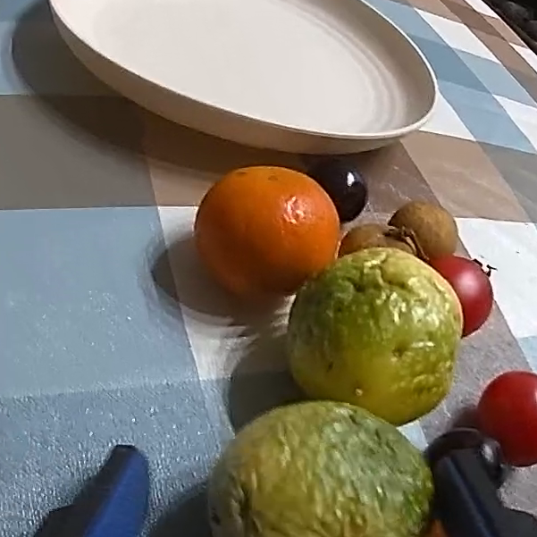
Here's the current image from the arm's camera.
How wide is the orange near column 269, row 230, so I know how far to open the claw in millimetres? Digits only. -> 41
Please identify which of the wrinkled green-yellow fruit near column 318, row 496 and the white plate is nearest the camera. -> wrinkled green-yellow fruit
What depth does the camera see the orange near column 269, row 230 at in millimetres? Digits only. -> 145
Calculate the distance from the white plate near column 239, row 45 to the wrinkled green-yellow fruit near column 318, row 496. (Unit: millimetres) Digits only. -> 234
